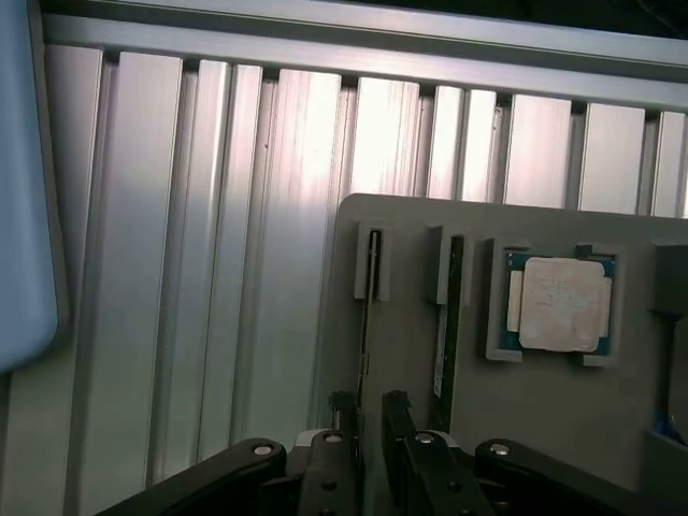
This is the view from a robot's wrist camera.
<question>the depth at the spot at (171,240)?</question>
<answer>21.1 cm</answer>
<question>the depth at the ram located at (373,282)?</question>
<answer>19.1 cm</answer>
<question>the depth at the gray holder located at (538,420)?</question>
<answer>20.8 cm</answer>
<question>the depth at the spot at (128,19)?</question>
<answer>21.0 cm</answer>
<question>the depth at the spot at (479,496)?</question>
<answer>8.0 cm</answer>
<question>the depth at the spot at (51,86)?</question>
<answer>20.7 cm</answer>
